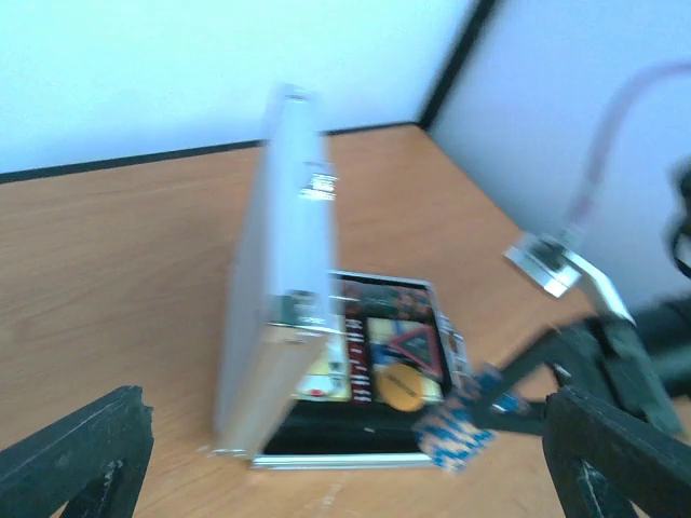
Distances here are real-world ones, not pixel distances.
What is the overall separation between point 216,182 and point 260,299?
0.403m

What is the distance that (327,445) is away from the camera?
1.198 ft

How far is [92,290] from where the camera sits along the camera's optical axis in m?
0.420

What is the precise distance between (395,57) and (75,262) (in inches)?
22.86

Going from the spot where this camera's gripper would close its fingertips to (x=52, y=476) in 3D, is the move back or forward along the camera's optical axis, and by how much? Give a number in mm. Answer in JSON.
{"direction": "back", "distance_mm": 31}

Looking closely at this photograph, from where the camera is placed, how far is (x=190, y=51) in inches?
20.18

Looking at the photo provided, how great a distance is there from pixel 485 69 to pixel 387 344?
574 mm

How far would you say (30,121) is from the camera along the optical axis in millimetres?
472

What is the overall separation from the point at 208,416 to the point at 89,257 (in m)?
0.216

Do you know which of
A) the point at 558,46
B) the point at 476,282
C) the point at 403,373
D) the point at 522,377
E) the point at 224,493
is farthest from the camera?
the point at 558,46

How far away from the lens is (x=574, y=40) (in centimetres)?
62.9

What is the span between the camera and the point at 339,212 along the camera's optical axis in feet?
1.980

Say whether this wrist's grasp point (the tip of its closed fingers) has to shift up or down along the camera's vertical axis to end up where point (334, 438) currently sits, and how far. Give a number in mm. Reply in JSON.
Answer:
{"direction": "down", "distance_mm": 123}

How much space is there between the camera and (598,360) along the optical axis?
0.229 metres

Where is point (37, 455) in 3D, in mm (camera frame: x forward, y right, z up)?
(62, -45, -29)

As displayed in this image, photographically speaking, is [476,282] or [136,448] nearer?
[136,448]

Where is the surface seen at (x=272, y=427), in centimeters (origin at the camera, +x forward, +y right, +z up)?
(28.0, -4.6, -11.2)

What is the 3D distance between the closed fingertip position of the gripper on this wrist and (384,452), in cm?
31.4

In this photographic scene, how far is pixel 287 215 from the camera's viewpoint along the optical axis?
0.224 m

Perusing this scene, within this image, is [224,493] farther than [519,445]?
No

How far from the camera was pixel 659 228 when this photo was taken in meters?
0.608

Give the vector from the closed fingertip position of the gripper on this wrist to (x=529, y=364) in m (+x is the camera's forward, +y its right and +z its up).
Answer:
(0.152, 0.109, -0.026)

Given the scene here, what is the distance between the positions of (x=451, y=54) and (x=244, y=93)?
0.413 meters

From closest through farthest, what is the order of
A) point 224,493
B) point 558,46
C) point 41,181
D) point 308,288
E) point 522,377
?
point 308,288
point 522,377
point 224,493
point 41,181
point 558,46

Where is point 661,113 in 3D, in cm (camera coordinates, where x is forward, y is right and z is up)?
(57.1, 43.7, 20.0)

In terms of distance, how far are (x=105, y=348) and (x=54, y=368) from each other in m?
0.041

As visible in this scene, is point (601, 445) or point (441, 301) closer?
point (601, 445)
